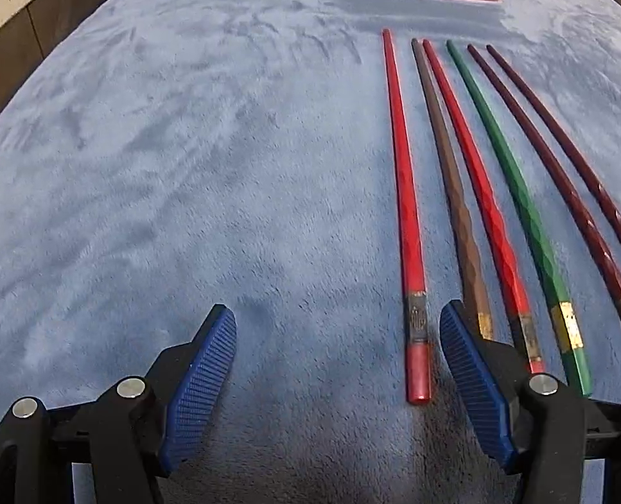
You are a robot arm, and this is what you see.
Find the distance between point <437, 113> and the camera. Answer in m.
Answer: 0.194 m
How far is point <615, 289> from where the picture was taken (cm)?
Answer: 13.7 cm
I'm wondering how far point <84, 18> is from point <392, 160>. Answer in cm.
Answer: 44.2 cm
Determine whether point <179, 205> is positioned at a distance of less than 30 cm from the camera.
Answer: Yes
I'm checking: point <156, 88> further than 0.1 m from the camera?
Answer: Yes
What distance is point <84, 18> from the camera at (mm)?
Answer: 367 mm
